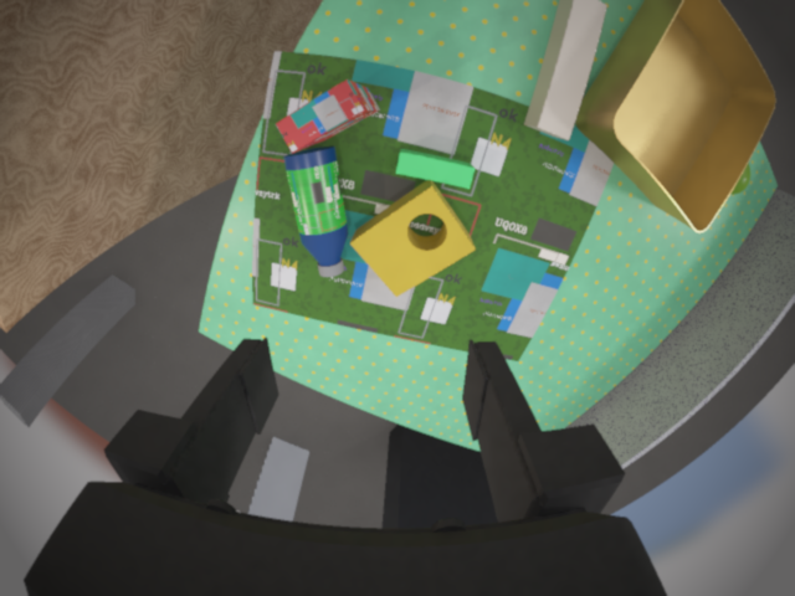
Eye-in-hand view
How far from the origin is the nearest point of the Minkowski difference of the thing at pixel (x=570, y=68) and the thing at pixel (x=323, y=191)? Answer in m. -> approximately 0.20 meters
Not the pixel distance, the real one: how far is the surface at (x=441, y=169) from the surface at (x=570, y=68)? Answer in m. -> approximately 0.17 meters
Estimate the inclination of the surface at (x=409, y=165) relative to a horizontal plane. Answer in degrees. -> approximately 0 deg
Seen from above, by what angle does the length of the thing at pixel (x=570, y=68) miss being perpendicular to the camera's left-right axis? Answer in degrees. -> approximately 9 deg
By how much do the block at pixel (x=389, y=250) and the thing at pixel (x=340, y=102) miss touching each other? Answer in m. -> approximately 0.09 meters
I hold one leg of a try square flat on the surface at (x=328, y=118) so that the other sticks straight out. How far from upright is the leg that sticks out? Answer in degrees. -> approximately 0 deg
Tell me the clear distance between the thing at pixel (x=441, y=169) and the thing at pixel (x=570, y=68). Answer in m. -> approximately 0.08 meters
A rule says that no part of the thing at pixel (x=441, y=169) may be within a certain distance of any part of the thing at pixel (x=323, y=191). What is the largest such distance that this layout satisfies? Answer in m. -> approximately 0.06 meters
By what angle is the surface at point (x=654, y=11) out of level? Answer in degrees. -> approximately 90 deg
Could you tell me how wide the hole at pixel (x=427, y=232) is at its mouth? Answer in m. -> approximately 0.04 meters
